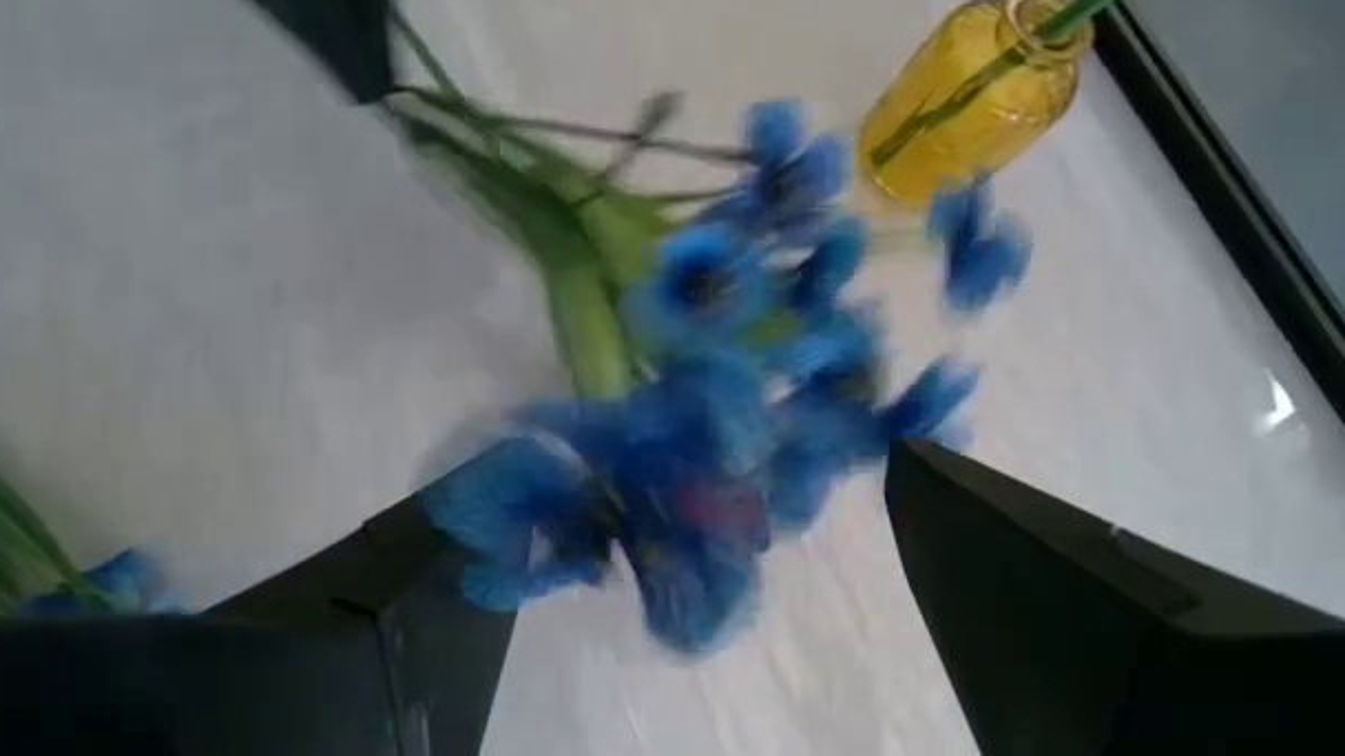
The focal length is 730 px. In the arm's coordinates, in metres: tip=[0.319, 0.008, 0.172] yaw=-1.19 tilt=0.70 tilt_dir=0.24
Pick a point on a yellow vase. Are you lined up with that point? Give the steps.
Yellow vase: at (967, 144)
Going straight down, the gripper lands at: (606, 560)
Error right in the image ≈ 0.145 m
Error up in the image ≈ 0.167 m
Image right, in the arm's axes = (cos(yaw), sin(yaw)) = (cos(-1.19), sin(-1.19)) = (0.372, -0.928)
Image up, in the arm's axes = (-sin(yaw), cos(yaw)) = (0.928, 0.372)
Move = error right · image right + error up · image up = 0.145 · (0.372, -0.928) + 0.167 · (0.928, 0.372) = (0.209, -0.072) m
New position = tip + move = (0.319, 0.008) + (0.209, -0.072) = (0.528, -0.064) m
Distance to move = √(0.209² + (-0.072)²) = 0.221 m
Lined up (within 0.02 m)? 0.221 ≥ 0.02, so no
